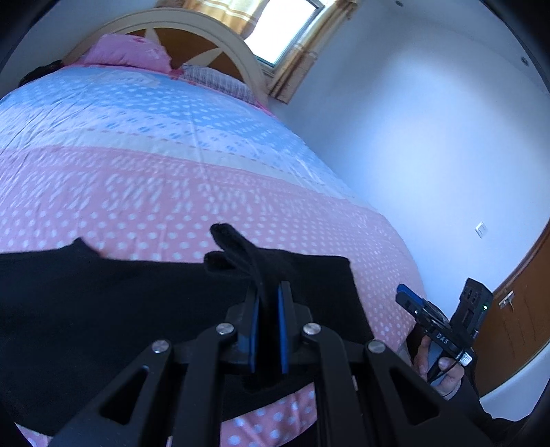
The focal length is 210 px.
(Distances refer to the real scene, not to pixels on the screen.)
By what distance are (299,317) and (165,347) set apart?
0.060 meters

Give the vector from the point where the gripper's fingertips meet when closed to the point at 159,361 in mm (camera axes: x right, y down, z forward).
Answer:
(-38, 10, -73)

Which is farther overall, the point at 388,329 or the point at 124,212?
the point at 388,329

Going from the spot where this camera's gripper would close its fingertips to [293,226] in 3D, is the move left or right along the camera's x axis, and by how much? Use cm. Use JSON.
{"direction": "right", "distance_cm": 4.5}

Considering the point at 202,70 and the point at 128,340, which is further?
the point at 202,70

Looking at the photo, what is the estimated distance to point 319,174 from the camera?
2.625 ft

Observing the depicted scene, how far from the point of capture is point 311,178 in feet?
2.225

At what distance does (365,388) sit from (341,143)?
211.8cm

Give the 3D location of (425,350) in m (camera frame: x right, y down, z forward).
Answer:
(0.255, 0.188, 0.232)

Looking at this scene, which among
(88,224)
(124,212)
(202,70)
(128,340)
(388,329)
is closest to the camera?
(128,340)

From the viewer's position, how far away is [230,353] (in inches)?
2.70

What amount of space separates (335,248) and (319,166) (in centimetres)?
63.8

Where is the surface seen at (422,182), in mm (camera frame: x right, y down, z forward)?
(1080, -367, 1163)

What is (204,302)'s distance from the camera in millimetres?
180

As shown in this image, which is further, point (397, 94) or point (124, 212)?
point (397, 94)

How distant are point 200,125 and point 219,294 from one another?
20.18 inches

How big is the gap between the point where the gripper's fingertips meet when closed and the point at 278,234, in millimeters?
218

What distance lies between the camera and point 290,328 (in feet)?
0.266

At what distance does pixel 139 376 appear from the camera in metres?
0.052

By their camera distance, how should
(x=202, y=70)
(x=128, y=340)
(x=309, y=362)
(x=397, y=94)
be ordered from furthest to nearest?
1. (x=397, y=94)
2. (x=202, y=70)
3. (x=128, y=340)
4. (x=309, y=362)

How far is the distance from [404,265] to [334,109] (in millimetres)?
1988

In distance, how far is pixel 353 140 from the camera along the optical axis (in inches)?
67.75

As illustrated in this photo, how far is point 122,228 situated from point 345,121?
7.164 feet

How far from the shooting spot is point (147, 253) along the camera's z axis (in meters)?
0.191

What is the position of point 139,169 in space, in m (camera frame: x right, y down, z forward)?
(-0.197, -0.099, 0.266)

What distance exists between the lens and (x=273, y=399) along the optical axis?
5.90 inches

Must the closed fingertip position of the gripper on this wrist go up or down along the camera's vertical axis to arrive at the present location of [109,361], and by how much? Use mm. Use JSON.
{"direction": "down", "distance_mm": 57}
